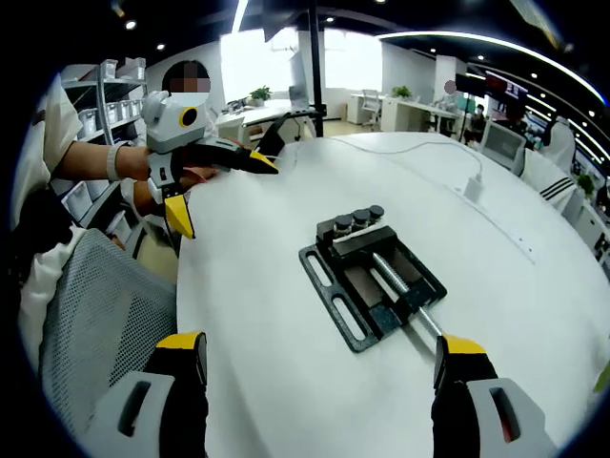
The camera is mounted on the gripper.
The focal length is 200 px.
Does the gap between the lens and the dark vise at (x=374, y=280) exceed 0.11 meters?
Yes.
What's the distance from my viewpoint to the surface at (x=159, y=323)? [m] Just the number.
0.195
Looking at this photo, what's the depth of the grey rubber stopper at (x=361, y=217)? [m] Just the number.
0.221
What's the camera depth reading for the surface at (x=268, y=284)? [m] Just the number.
0.237
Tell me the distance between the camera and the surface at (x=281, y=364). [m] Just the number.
0.167
